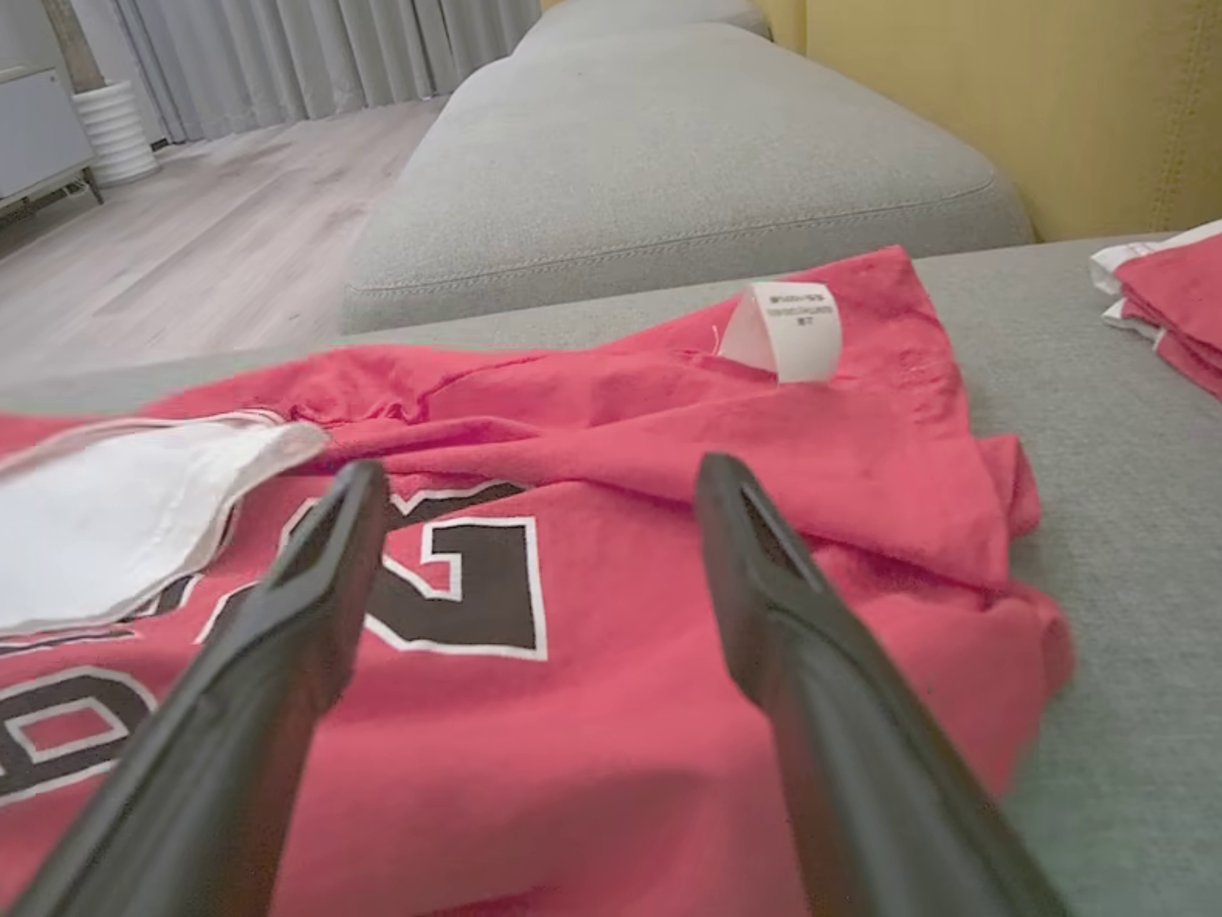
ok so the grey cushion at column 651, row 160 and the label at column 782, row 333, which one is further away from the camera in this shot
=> The grey cushion.
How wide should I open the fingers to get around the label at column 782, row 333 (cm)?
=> About 3.5 cm.
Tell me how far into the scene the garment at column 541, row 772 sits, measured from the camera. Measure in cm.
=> About 12.2 cm.
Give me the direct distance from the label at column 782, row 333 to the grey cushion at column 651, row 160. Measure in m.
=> About 0.451 m.
